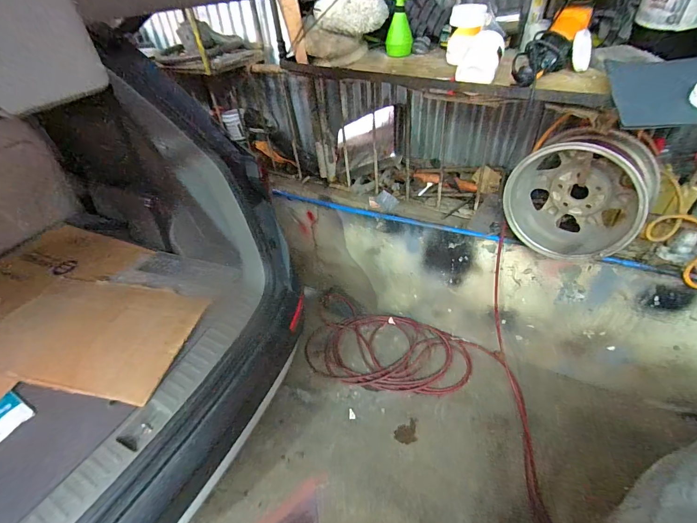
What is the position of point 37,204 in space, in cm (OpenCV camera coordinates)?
(-142.2, -25.9, 159.8)

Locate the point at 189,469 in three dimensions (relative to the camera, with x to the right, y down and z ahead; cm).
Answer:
(-46.9, 61.6, 99.7)

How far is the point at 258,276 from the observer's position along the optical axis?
1.303 meters

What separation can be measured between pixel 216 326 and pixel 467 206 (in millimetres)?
1121

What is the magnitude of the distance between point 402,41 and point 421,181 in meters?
0.609

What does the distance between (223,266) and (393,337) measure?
3.297 feet

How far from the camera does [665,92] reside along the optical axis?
2.498ft

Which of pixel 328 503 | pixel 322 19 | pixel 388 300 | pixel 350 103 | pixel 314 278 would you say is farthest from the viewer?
pixel 314 278

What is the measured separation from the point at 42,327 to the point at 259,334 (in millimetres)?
835

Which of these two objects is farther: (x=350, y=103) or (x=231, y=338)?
(x=350, y=103)

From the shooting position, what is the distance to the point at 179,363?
1.090 metres

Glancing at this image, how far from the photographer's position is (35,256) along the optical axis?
5.185ft

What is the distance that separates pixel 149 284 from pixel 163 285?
0.069 meters

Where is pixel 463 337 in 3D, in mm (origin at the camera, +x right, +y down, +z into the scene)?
(635, 418, 1806)

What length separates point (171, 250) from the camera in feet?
4.880

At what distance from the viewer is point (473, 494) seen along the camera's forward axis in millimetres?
1313

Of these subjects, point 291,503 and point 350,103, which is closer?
point 291,503

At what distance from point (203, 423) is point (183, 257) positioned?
72.2cm

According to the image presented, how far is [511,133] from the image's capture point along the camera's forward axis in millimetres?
1366

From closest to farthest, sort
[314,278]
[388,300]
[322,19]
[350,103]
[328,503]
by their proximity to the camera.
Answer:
1. [322,19]
2. [328,503]
3. [350,103]
4. [388,300]
5. [314,278]

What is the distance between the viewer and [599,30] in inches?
37.24

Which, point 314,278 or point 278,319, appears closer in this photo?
point 278,319

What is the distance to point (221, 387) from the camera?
3.574ft
